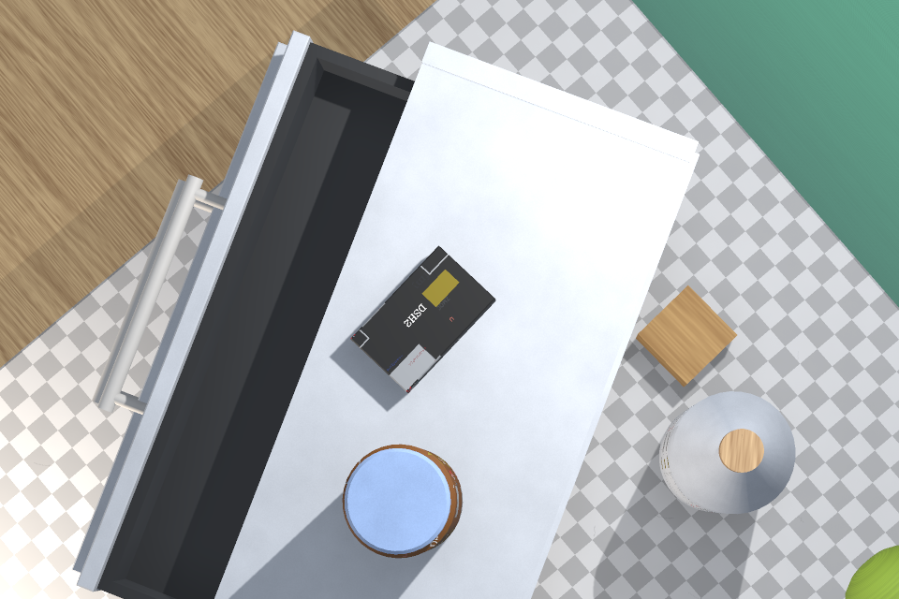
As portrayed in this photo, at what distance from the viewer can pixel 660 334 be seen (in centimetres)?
198.4

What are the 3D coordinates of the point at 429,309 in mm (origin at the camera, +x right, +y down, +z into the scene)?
(-13, 6, 1604)

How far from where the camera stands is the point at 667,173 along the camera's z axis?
1626 millimetres

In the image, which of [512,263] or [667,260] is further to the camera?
[667,260]

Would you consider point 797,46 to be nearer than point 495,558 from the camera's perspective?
No

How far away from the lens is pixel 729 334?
1.982 metres

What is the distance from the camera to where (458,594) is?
1610mm

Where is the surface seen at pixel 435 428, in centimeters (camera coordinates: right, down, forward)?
(-0.9, 8.3, 161.9)

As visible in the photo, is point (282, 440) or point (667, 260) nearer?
point (282, 440)

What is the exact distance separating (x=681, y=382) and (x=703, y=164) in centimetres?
18.1

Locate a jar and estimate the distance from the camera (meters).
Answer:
[402,501], 1.476 meters

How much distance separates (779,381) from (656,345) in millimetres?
118

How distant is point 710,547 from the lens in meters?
2.024

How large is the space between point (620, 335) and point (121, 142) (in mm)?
1439

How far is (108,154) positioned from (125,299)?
919mm

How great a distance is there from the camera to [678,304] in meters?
1.985

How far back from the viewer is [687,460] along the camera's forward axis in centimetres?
178.1

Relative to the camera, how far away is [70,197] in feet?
9.681

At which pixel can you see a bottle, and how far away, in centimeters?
(728,454), 172.0 centimeters
